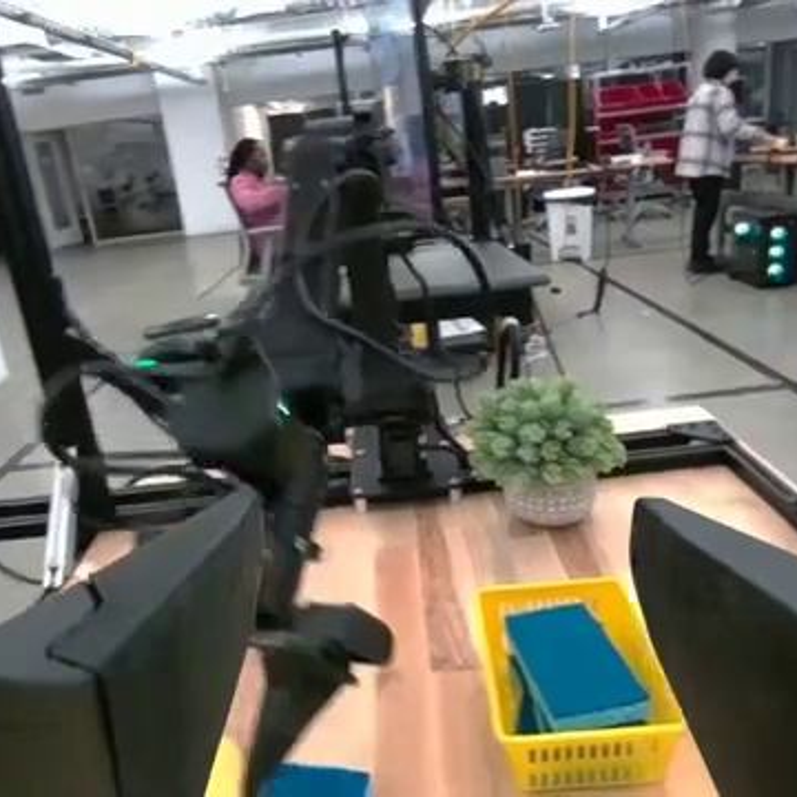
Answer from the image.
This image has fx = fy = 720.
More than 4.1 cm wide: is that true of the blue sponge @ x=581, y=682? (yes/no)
yes

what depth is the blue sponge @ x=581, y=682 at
46.0 cm

